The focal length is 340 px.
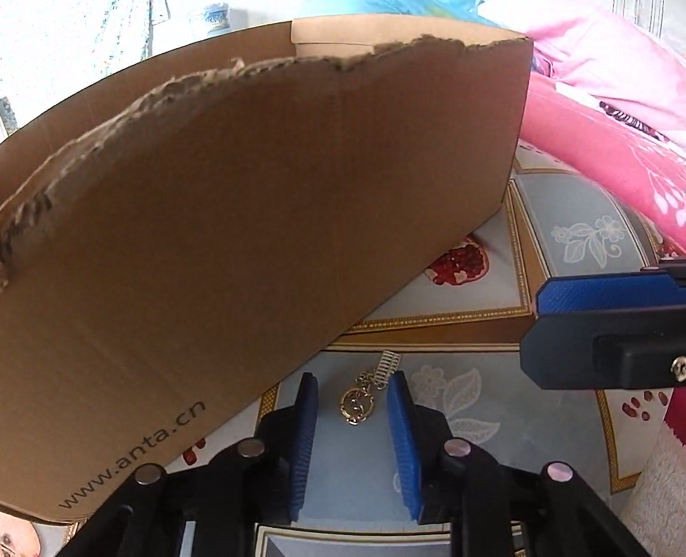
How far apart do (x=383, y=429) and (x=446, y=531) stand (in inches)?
1.60

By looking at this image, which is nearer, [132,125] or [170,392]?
[132,125]

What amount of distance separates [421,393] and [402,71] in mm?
101

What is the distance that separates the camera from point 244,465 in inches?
2.61

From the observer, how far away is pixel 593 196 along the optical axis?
17.2cm

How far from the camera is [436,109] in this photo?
91 millimetres

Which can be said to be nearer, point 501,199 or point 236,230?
point 236,230

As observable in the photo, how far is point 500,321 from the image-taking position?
132mm

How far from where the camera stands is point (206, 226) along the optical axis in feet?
0.21

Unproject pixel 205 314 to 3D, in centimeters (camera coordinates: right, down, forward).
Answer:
(-3.2, 0.8, 7.5)

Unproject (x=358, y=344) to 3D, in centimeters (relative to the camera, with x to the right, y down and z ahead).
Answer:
(0.6, 2.5, 12.8)

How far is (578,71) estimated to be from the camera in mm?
318

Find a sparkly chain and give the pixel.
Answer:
(363, 398)

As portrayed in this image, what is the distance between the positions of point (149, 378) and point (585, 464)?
14.2cm

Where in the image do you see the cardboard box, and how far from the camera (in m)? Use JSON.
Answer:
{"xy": [215, 241], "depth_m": 0.066}

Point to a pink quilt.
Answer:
(641, 135)

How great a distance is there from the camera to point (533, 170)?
19.7cm

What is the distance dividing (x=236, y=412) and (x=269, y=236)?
68 mm

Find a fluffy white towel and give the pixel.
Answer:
[675,517]

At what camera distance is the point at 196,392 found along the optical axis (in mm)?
87

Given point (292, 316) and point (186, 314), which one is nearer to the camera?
point (186, 314)
